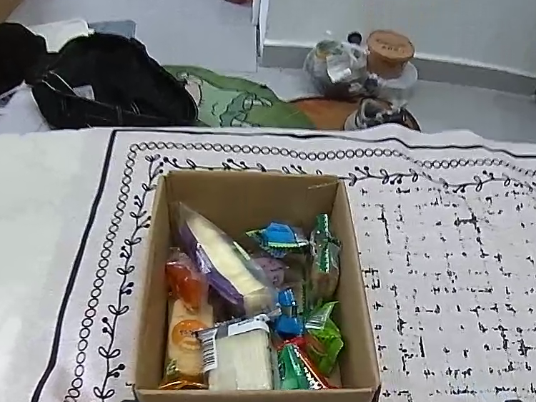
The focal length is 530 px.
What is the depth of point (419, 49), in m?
1.543
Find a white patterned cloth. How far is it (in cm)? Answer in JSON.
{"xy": [532, 273], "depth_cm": 53.7}
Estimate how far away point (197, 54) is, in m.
1.519
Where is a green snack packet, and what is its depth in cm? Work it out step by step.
Pixel: (321, 335)
Edges: (316, 308), (330, 373)
Span in pixels = sqrt((330 - 316)^2 + (373 - 308)^2) = 66 px
Real span ≈ 5.4 cm
Distance = focal length * real span / span in pixels = 530 * 5.4 / 66 = 43.4 cm
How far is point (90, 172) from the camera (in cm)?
54.8
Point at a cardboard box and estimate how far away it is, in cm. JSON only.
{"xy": [239, 202], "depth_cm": 45.7}
